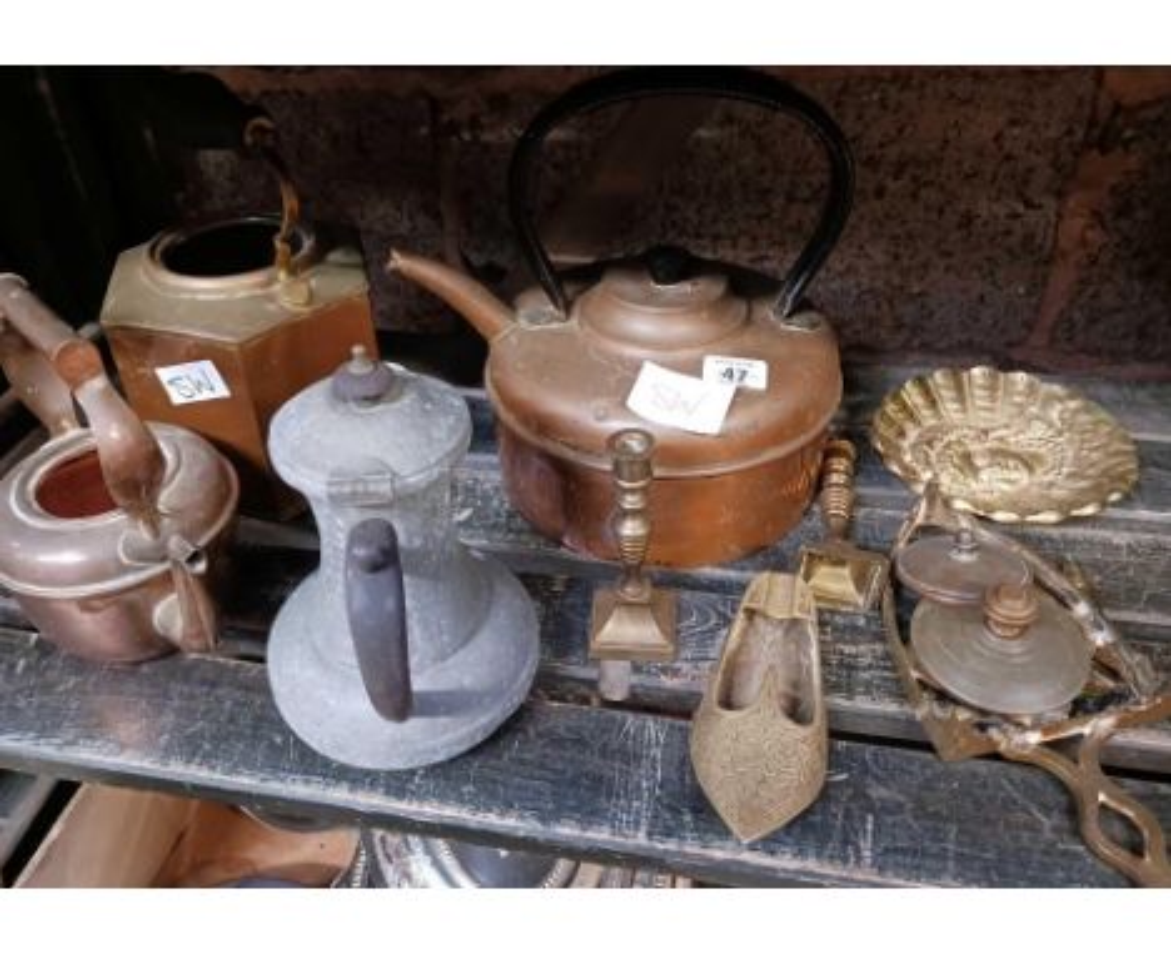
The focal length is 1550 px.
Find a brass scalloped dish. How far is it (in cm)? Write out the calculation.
Pixel: (1004, 444)
Endpoints: (874, 416), (1137, 471)
Size in the image = √((1137 - 874)² + (471 - 416)²) = 269 px
True size ≈ 17.9 cm
Depth = focal length × true size / size in the image = 1550 × 17.9 / 269 = 103.1 cm
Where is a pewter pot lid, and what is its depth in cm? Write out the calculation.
Pixel: (369, 431)
Endpoints: (268, 446), (469, 419)
Size in the image = √((469 - 268)² + (446 - 419)²) = 203 px
True size ≈ 10.0 cm
Depth = focal length × true size / size in the image = 1550 × 10.0 / 203 = 76.4 cm
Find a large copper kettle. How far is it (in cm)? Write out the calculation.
Pixel: (666, 329)
Endpoints: (656, 559), (661, 68)
Size in the image = √((661 - 656)² + (559 - 68)²) = 491 px
True size ≈ 29.0 cm
Depth = focal length × true size / size in the image = 1550 × 29.0 / 491 = 91.5 cm
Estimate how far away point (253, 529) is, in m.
0.996
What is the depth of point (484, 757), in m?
0.849
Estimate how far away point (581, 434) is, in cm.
88.7
